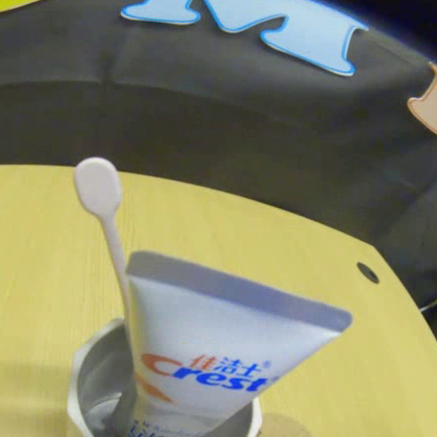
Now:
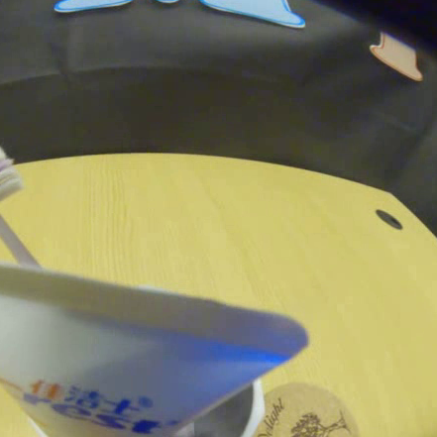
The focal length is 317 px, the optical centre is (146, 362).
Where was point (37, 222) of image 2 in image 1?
[48, 228]
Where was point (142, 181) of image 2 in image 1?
[151, 206]
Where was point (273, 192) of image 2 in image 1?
[268, 235]
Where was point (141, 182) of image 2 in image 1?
[150, 206]
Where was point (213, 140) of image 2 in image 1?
[222, 175]
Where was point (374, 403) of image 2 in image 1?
[336, 435]
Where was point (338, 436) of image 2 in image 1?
out of view
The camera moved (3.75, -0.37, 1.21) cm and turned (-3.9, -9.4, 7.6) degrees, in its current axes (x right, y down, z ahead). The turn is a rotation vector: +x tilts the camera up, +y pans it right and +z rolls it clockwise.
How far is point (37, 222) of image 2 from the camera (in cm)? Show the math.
Same point in image 1: (48, 228)
Lens distortion: too large to triangulate
Estimated depth ≈ 28.6 cm
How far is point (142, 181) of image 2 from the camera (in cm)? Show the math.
Same point in image 1: (151, 206)
Lens distortion: too large to triangulate
Estimated depth ≈ 33.3 cm
